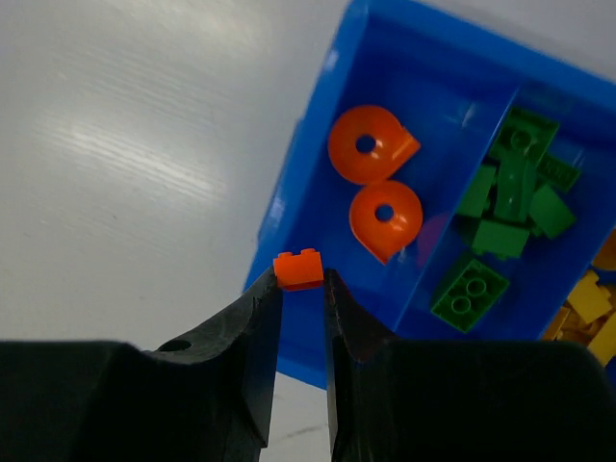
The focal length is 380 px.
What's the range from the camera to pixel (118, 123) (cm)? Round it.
26 cm

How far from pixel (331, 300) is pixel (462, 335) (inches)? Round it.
9 in

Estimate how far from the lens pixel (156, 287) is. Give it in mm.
298 mm

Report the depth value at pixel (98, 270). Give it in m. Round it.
0.30 m

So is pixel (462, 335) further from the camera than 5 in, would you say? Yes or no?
yes

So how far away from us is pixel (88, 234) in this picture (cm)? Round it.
29 cm

